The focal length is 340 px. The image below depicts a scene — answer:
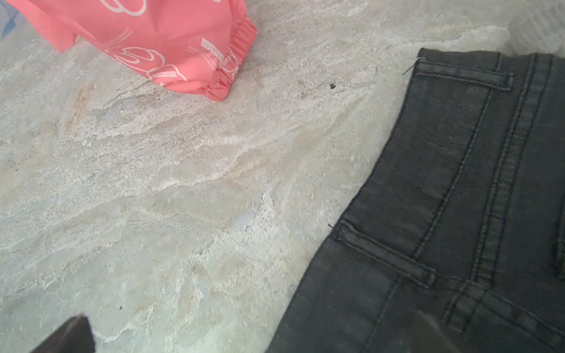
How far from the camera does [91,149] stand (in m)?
0.33

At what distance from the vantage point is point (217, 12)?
25.4cm

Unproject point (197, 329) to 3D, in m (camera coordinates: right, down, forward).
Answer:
(-0.064, 0.103, 0.257)

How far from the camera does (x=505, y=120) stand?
239 millimetres

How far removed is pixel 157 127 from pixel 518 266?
11.49 inches

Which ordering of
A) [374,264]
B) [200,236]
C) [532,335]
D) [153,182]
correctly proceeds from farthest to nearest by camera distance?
[153,182]
[200,236]
[374,264]
[532,335]

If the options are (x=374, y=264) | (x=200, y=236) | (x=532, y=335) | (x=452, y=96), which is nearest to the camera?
(x=532, y=335)

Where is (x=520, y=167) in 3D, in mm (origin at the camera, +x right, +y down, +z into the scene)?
(149, -7, 231)

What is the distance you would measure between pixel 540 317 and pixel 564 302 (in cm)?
1.5

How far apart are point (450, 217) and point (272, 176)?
0.13 meters

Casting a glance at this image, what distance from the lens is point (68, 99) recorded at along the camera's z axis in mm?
357

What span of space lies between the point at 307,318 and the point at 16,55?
46.1 centimetres

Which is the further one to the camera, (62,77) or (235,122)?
(62,77)

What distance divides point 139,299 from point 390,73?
26.9 cm

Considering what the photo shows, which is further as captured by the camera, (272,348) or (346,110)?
(346,110)

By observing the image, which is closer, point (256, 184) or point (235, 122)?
point (256, 184)

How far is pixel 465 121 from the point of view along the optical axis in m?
0.25

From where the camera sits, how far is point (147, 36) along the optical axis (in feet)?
0.73

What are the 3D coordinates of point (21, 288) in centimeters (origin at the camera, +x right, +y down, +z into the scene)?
(-23.3, 9.2, 29.5)

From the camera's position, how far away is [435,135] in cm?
25.4

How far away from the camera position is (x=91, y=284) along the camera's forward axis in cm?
28.4

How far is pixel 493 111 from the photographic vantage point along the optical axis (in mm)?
242

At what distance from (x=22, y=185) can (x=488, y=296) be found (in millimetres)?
401
